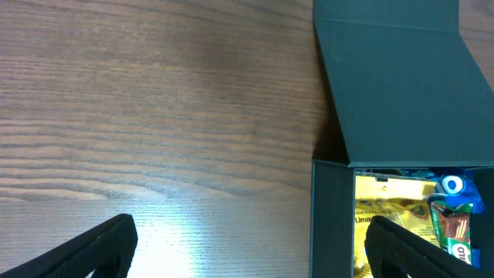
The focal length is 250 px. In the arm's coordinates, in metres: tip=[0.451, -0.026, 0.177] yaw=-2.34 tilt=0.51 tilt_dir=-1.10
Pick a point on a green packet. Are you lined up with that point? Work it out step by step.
Green packet: at (450, 218)
Where the gripper would land: (217, 173)
Gap right in the image ≈ 0.216 m
Gap up in the image ≈ -0.037 m
Image right, in the arm's axes = (cos(yaw), sin(yaw)) = (cos(-2.34), sin(-2.34)) = (-0.696, -0.718)
Image up, in the arm's axes = (-sin(yaw), cos(yaw)) = (0.718, -0.696)
Move = gap right · image right + gap up · image up = 0.216 · (-0.696, -0.718) + (-0.037) · (0.718, -0.696) = (-0.177, -0.129) m
New position = tip + move = (0.451, -0.026) + (-0.177, -0.129) = (0.274, -0.155) m
Distance to move = √((-0.177)² + (-0.129)²) = 0.219 m
Lined up (within 0.02 m)? 0.219 ≥ 0.02, so no
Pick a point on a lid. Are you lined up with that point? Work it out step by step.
Lid: at (412, 92)
Where the gripper would land: (217, 173)
Gap right in the image ≈ 0.199 m
Gap up in the image ≈ 0.088 m
Image right, in the arm's axes = (cos(yaw), sin(yaw)) = (cos(-2.34), sin(-2.34)) = (-0.696, -0.718)
Image up, in the arm's axes = (-sin(yaw), cos(yaw)) = (0.718, -0.696)
Move = gap right · image right + gap up · image up = 0.199 · (-0.696, -0.718) + 0.088 · (0.718, -0.696) = (-0.075, -0.204) m
New position = tip + move = (0.451, -0.026) + (-0.075, -0.204) = (0.376, -0.230) m
Distance to move = √((-0.075)² + (-0.204)²) = 0.217 m
Lined up (within 0.02 m)? 0.217 ≥ 0.02, so no
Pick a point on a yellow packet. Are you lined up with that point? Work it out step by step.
Yellow packet: at (407, 211)
Where the gripper would land: (217, 173)
Gap right in the image ≈ 0.181 m
Gap up in the image ≈ -0.033 m
Image right, in the arm's axes = (cos(yaw), sin(yaw)) = (cos(-2.34), sin(-2.34)) = (-0.696, -0.718)
Image up, in the arm's axes = (-sin(yaw), cos(yaw)) = (0.718, -0.696)
Move = gap right · image right + gap up · image up = 0.181 · (-0.696, -0.718) + (-0.033) · (0.718, -0.696) = (-0.150, -0.107) m
New position = tip + move = (0.451, -0.026) + (-0.150, -0.107) = (0.301, -0.133) m
Distance to move = √((-0.150)² + (-0.107)²) = 0.184 m
Lined up (within 0.02 m)? 0.184 ≥ 0.02, so no
